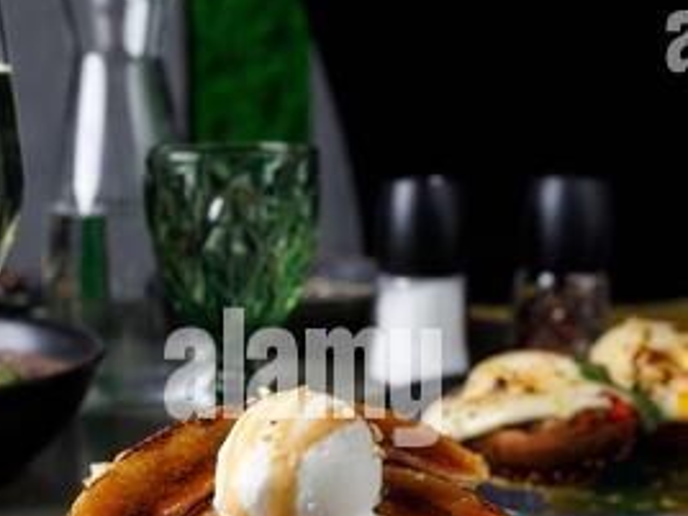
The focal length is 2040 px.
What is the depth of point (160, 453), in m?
0.675
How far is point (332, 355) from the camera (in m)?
1.138
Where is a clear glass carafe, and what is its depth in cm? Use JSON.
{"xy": [109, 145], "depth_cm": 108.0}
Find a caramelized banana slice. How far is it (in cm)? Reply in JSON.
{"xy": [139, 504], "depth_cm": 66.6}
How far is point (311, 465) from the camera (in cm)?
65.6
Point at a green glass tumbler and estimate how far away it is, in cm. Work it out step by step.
Pixel: (232, 229)
Edges: (232, 147), (247, 335)
Size in the image = √((247 − 232)² + (335 − 147)²) = 189 px
Real size ≈ 9.0 cm
Depth = focal length × real size ÷ size in the image = 2040 × 9.0 ÷ 189 = 97.1 cm
